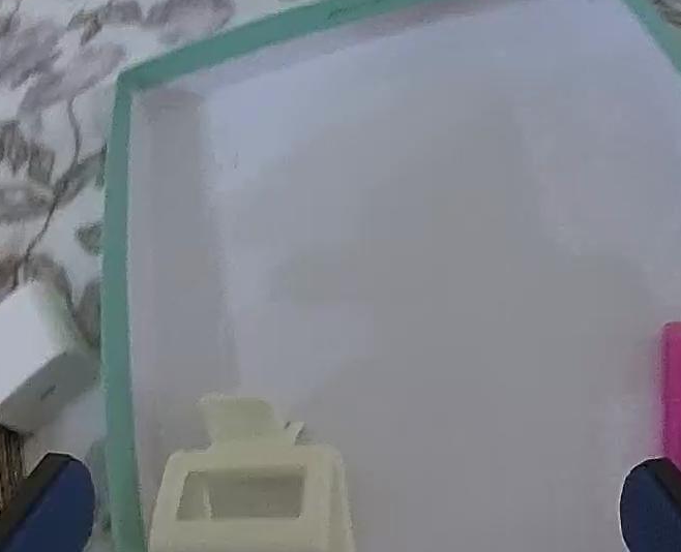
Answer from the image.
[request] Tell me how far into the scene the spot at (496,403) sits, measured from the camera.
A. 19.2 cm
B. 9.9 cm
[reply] A
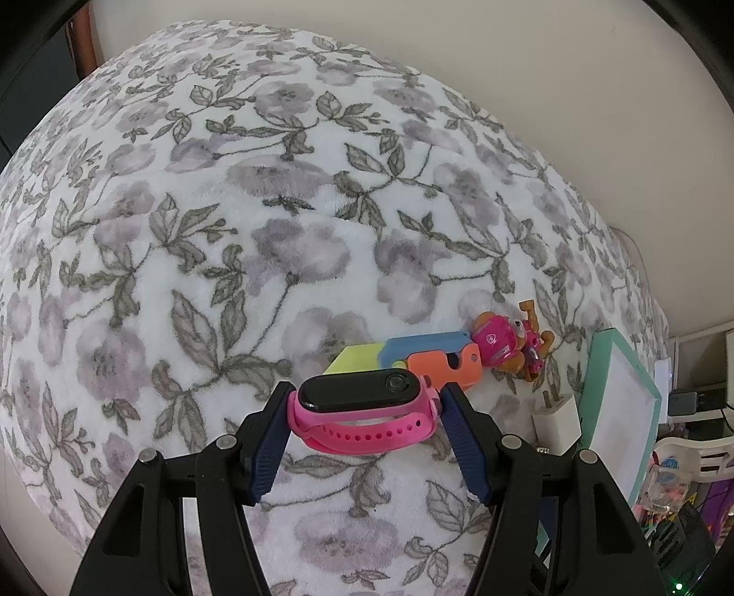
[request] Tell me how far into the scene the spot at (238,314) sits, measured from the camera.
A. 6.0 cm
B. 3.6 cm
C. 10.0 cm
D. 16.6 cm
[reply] D
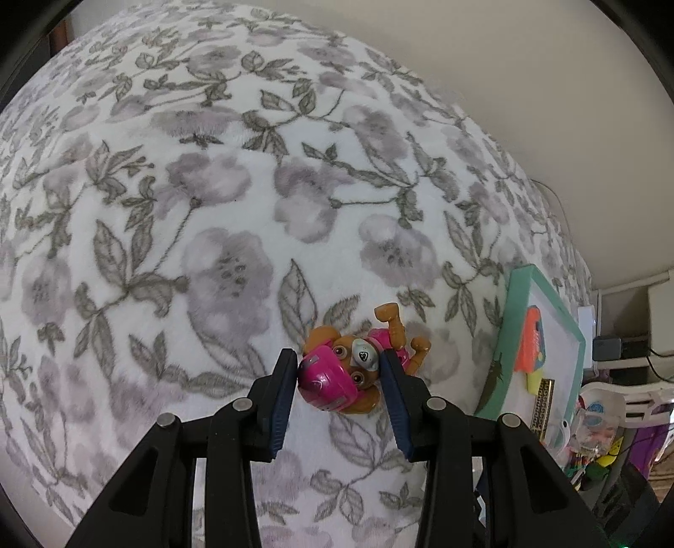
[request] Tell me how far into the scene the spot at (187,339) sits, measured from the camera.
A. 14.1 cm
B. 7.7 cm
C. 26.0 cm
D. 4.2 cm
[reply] A
